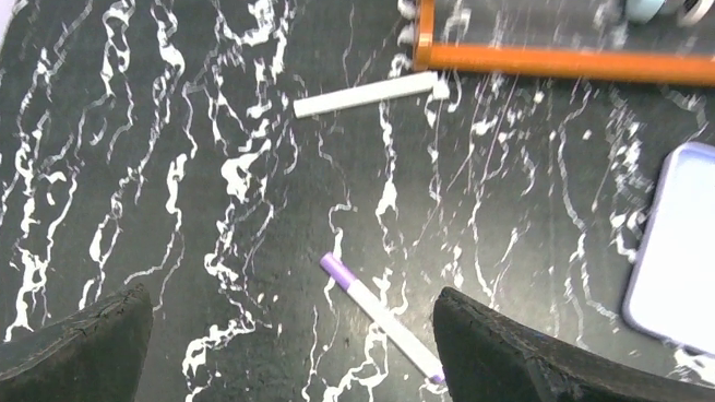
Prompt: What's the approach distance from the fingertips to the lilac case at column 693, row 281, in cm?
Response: In the gripper's forward direction, the gap from the tips to the lilac case at column 693, row 281 measures 11.2 cm.

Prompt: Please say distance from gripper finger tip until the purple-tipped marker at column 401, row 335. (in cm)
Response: Measured from the fingertips, the purple-tipped marker at column 401, row 335 is 21.4 cm away.

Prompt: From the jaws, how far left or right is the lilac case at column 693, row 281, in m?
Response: To be in line with the lilac case at column 693, row 281, the fingertips should slide 0.289 m right.

